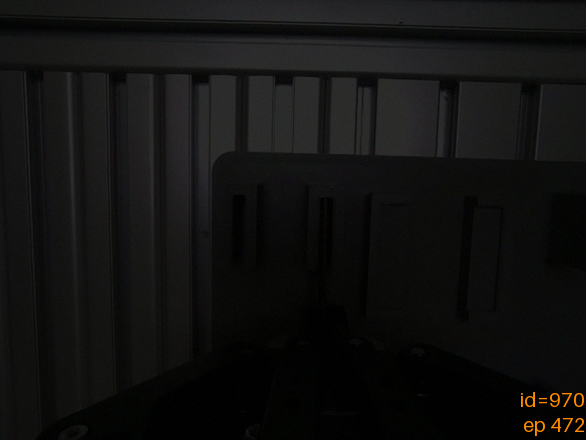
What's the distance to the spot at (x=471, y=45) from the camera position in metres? About 0.172 m
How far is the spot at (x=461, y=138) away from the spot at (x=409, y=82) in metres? About 0.036 m
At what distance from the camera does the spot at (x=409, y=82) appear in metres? About 0.171 m
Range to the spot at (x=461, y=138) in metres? About 0.173 m
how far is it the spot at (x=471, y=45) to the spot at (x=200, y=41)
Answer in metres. About 0.130 m
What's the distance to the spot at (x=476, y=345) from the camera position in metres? About 0.175 m
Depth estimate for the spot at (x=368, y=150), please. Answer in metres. About 0.174 m
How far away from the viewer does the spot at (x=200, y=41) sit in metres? About 0.173 m
